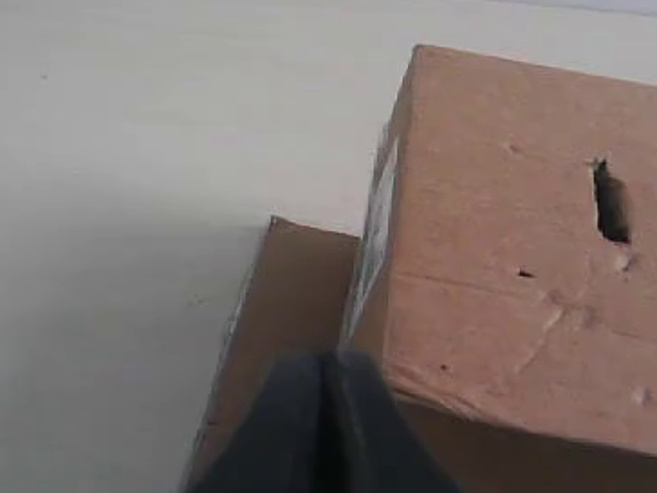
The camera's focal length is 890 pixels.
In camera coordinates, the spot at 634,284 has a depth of 26.0 centimetres.
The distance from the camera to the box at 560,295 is 25.2 centimetres.
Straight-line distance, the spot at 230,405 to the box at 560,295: 14.5 centimetres.
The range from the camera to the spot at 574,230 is 27.7 centimetres.
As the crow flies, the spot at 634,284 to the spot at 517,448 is 7.1 centimetres.
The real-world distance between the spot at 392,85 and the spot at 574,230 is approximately 29.8 centimetres.
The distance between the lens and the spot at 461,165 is 29.7 centimetres.
